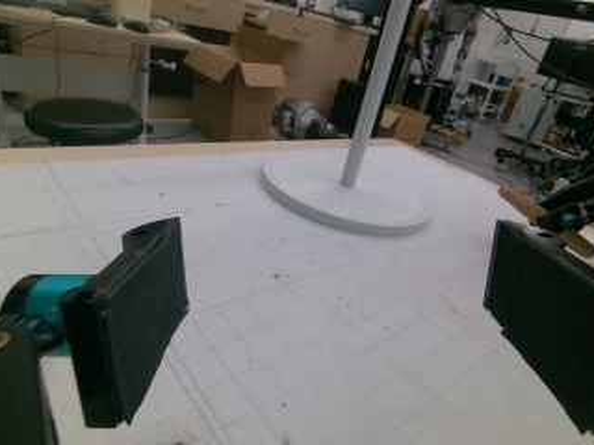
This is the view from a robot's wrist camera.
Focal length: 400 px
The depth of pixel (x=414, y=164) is 27.3 in.
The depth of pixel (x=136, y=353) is 2.9 in.
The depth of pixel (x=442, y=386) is 9.6 in.
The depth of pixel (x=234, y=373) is 8.6 in.
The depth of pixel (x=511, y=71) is 178.1 in.
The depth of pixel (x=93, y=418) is 2.6 in.
